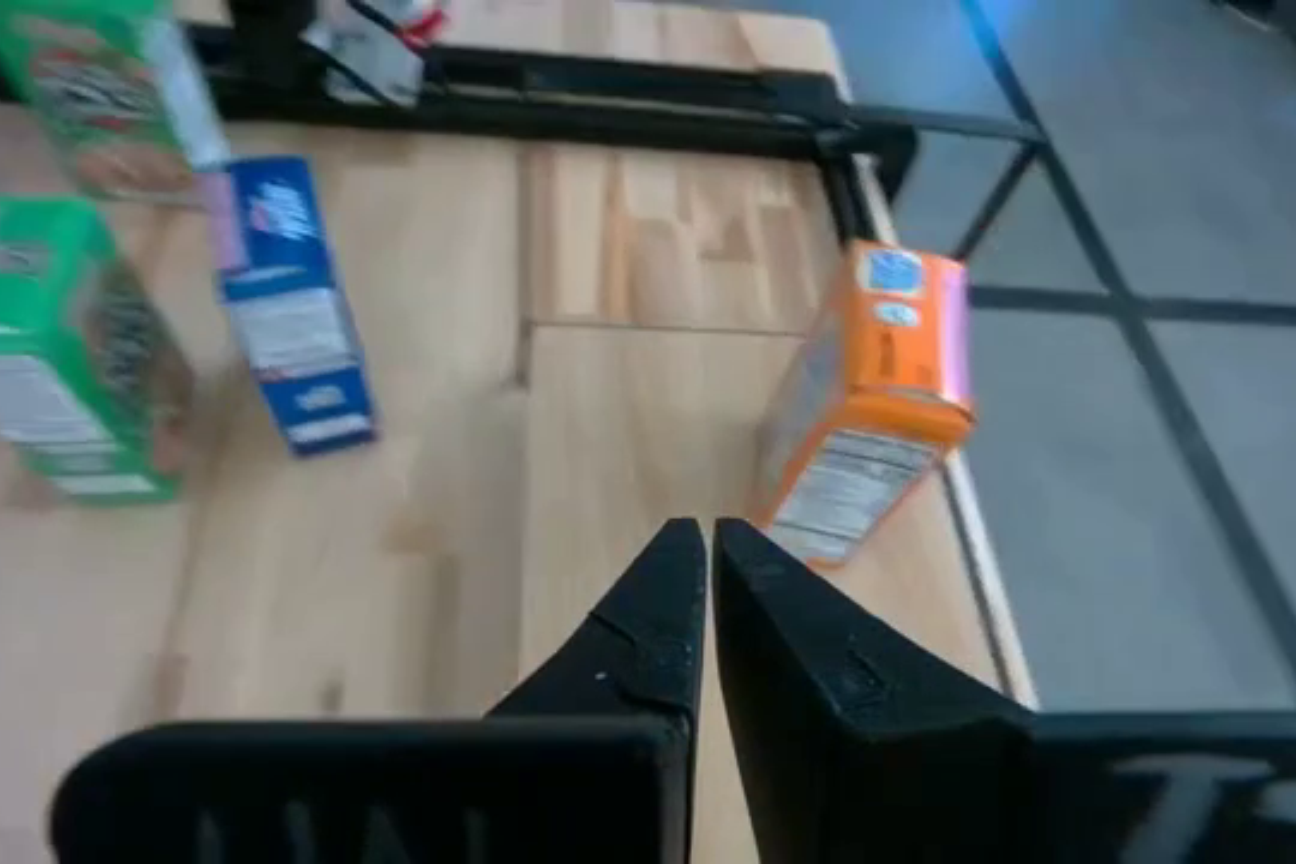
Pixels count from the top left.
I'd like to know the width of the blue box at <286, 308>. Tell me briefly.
The blue box at <286, 308> has a width of 4.2 cm.

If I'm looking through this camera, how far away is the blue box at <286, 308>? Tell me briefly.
The z-distance from the camera to the blue box at <286, 308> is 29.6 cm.

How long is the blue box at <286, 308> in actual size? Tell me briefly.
The longest measurement of the blue box at <286, 308> is around 13.3 cm.

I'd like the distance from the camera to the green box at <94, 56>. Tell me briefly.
In this image, the depth of the green box at <94, 56> is roughly 37.9 cm.

